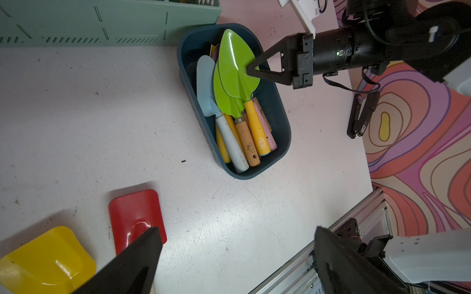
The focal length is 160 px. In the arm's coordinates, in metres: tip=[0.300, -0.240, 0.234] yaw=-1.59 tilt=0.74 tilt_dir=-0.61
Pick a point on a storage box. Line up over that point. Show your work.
Storage box: pixel (198, 39)
Where the gripper would land: (178, 190)
Error right in the picture ~ 0.013 m
Error up in the picture ~ 0.236 m
Picture right, in the arm's axes = (cos(yaw), sin(yaw)) = (cos(-1.59), sin(-1.59)) = (-0.019, -1.000)
Picture up, in the arm's axes = (-sin(yaw), cos(yaw)) = (1.000, -0.019)
Move = error right * picture right + error up * picture up = 0.013 * (-0.019, -1.000) + 0.236 * (1.000, -0.019) = (0.236, -0.017) m
Goal = tip + move = (0.300, -0.240) + (0.236, -0.017) = (0.536, -0.257) m
Distance to move = sqrt(0.236**2 + (-0.017)**2) = 0.237 m
Lined up already (within 0.02 m)? 0.237 >= 0.02, so no
